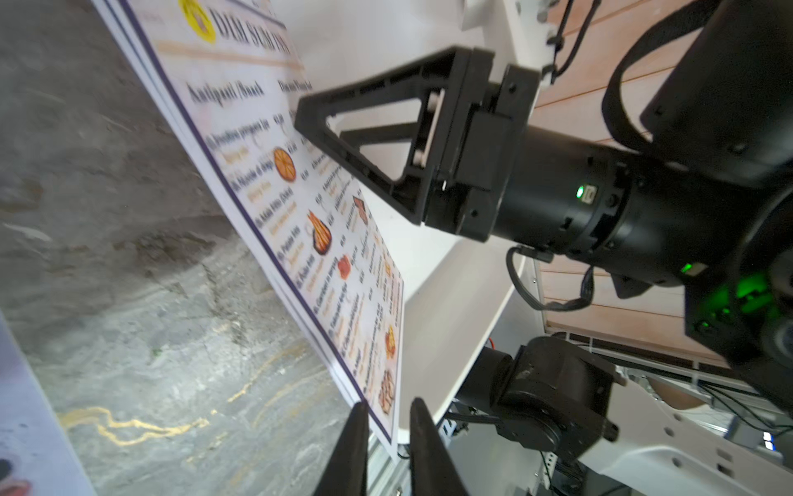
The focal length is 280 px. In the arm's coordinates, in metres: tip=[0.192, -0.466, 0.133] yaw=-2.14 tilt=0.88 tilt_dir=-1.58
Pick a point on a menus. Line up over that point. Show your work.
Menus: at (299, 224)
Where the gripper would land: (338, 381)
Gap right in the picture ≈ -0.010 m
Gap up in the picture ≈ 0.061 m
Picture right, in the arm's axes = (cos(yaw), sin(yaw)) = (cos(-2.14), sin(-2.14)) = (-0.539, -0.842)
Picture up, in the arm's axes = (-sin(yaw), cos(yaw)) = (0.842, -0.539)
Move = gap right * picture right + gap up * picture up = -0.010 * (-0.539, -0.842) + 0.061 * (0.842, -0.539) = (0.057, -0.024) m
Goal = tip + move = (0.192, -0.466) + (0.057, -0.024) = (0.249, -0.490) m
Distance to move = sqrt(0.057^2 + (-0.024)^2) = 0.062 m
Already lined up (within 0.02 m)? 0.062 >= 0.02, so no
